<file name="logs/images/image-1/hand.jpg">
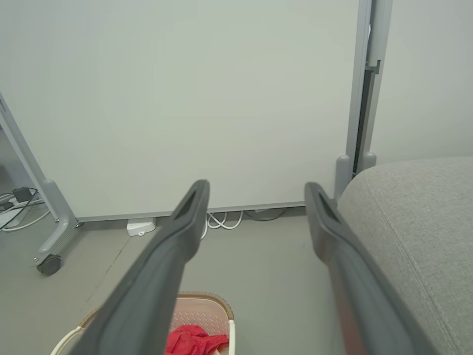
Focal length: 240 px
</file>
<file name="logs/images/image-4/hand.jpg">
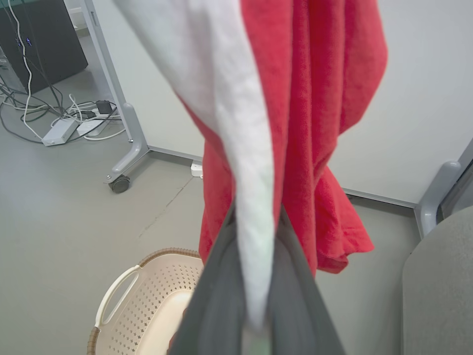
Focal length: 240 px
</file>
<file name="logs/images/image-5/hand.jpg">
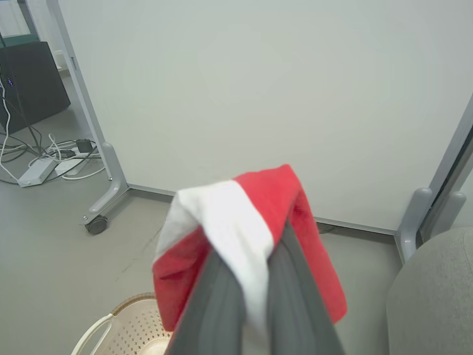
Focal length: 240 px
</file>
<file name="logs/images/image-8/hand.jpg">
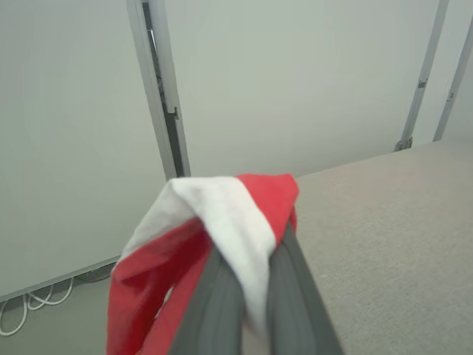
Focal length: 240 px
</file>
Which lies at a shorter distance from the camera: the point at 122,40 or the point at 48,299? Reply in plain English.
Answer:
the point at 122,40
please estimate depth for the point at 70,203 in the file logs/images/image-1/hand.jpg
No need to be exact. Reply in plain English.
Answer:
It's about 862 mm away.
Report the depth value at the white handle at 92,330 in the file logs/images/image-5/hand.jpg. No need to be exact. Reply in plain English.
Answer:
Roughly 411 mm.
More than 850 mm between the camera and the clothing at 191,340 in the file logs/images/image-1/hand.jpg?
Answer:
No.
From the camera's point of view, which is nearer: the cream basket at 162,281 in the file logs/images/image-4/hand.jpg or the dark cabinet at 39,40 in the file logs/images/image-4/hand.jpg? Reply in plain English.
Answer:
Looks like the cream basket.
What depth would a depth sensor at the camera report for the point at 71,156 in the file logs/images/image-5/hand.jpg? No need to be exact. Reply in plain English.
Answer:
The camera is 1206 mm from the point at 71,156 in the file logs/images/image-5/hand.jpg.
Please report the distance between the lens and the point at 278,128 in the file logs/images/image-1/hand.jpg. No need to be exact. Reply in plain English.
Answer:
The camera is 667 mm from the point at 278,128 in the file logs/images/image-1/hand.jpg.
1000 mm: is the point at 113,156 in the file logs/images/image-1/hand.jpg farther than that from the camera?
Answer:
No.
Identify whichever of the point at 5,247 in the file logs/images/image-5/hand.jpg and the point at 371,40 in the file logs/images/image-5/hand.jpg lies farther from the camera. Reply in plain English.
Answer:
Farther: the point at 5,247 in the file logs/images/image-5/hand.jpg
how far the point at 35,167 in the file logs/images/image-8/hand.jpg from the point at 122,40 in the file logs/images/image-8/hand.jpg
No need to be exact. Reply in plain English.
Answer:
About 347 mm apart.
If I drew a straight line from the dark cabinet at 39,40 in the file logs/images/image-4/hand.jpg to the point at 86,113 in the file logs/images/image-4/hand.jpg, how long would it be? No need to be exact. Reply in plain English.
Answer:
691 mm or so.
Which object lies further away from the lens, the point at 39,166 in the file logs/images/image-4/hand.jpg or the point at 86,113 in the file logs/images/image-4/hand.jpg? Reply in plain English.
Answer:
It's the point at 86,113 in the file logs/images/image-4/hand.jpg.
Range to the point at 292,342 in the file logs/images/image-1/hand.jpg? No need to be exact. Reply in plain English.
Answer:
It's 505 mm away.
